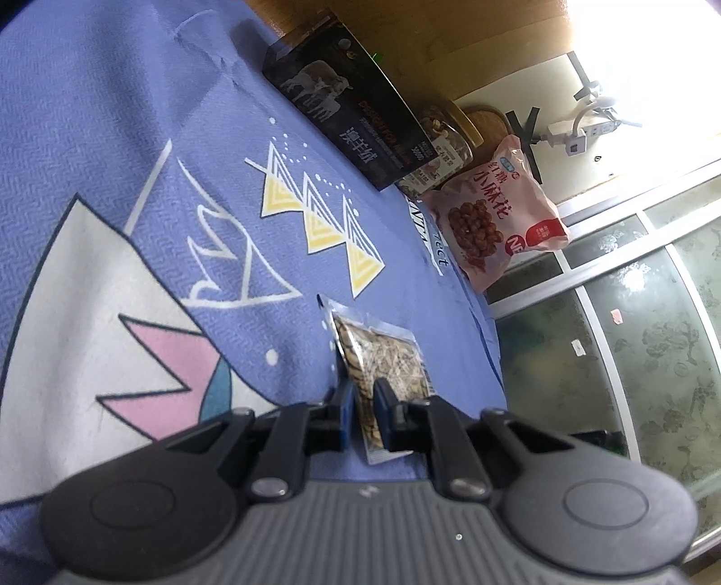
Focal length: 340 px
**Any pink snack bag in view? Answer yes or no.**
Yes.

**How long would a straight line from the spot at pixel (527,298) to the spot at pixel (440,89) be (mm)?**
Approx. 486 mm.

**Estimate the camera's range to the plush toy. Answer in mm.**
Plush toy not visible.

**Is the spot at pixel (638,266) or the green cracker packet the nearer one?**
No green cracker packet visible.

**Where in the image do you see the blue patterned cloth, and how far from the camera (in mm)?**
(135,113), 95 mm

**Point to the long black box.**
(343,108)

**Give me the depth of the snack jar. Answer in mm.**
Approx. 432 mm.

